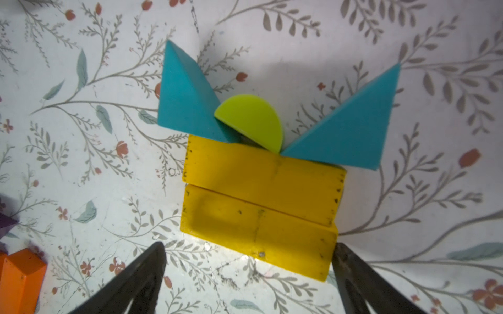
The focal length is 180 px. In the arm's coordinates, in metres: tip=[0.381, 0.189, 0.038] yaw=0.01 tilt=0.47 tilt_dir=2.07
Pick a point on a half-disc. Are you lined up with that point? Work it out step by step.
Half-disc: at (253, 122)
Going straight down, the gripper lands at: (253, 247)
Offset right in the picture: about 0.004 m
Offset up in the picture: about 0.065 m
Picture right, in the arm's axes = (cos(yaw), sin(yaw)) = (cos(0.01), sin(0.01)) = (1.000, 0.010)
Picture up, in the arm's axes = (-sin(yaw), cos(yaw)) = (-0.010, 1.000)
Move = offset right * picture right + offset up * picture up = 0.004 * (1.000, 0.010) + 0.065 * (-0.010, 1.000) = (0.003, 0.065) m
New position = tip + move = (0.381, 0.189) + (0.003, 0.065) = (0.384, 0.254) m
Distance to move = sqrt(0.003^2 + 0.065^2) = 0.065 m
Lined up (within 0.02 m)? 0.065 >= 0.02, so no
